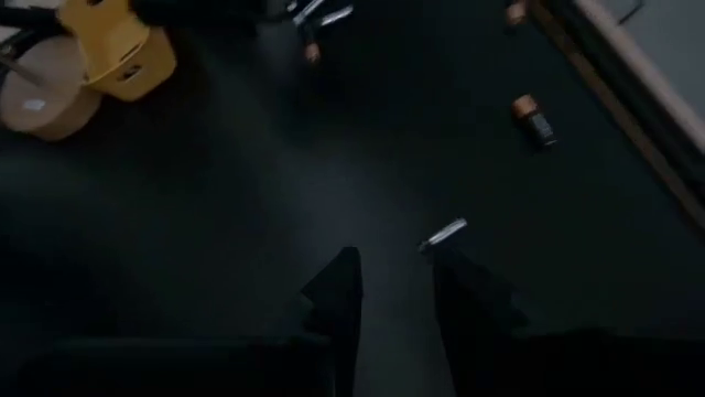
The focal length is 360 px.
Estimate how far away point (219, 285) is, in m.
0.35
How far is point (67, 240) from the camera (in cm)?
41.4
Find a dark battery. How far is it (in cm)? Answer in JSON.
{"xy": [530, 116], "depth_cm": 31.1}
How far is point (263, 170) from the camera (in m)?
0.38
